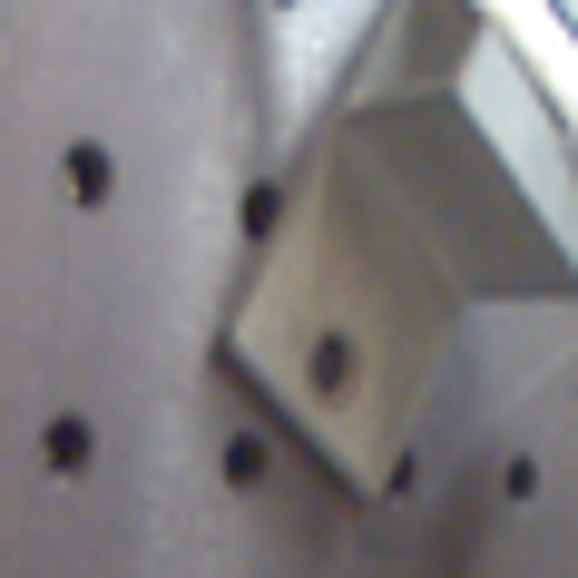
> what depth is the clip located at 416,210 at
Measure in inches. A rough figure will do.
Roughly 5 inches.
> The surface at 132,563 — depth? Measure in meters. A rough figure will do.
The depth is 0.13 meters.
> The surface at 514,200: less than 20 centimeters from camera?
yes
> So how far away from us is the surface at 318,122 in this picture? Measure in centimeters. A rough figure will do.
Roughly 14 centimeters.
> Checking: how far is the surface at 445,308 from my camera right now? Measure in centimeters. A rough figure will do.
Close to 15 centimeters.
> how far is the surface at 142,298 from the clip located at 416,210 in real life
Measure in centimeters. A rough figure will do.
Around 4 centimeters.
